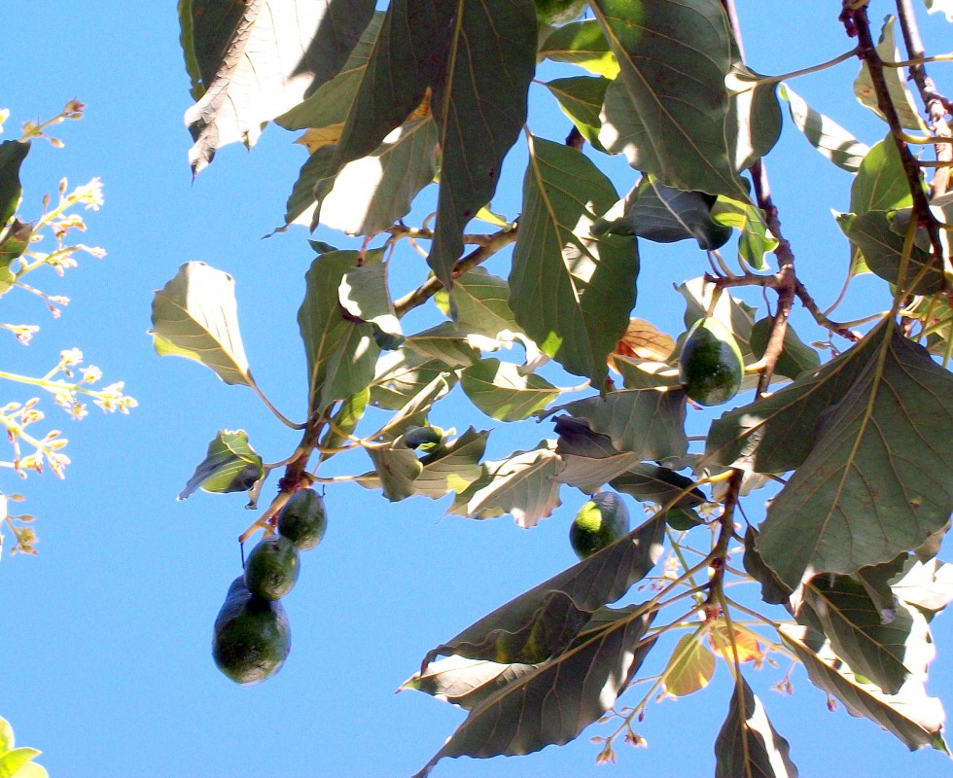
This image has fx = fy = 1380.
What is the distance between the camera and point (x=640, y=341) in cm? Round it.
113 cm

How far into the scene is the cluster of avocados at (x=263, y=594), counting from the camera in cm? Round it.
104 cm

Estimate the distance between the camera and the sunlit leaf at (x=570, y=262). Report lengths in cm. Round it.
92 cm

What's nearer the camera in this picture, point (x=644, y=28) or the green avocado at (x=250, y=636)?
point (x=644, y=28)

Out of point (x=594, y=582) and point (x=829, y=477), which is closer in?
point (x=829, y=477)

